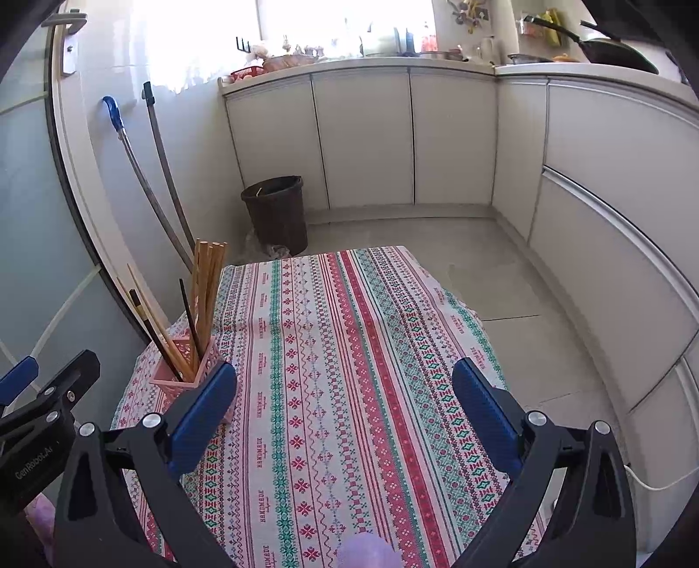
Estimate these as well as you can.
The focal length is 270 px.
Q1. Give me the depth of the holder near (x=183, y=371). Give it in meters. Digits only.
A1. 0.289

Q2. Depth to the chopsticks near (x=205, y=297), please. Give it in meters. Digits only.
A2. 0.271

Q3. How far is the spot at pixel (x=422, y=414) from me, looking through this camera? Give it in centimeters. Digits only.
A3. 29.9

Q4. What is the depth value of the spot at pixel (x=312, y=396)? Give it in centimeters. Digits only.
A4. 33.9

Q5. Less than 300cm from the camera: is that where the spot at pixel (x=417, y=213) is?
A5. Yes

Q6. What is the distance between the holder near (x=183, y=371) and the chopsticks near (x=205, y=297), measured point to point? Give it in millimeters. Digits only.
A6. 112

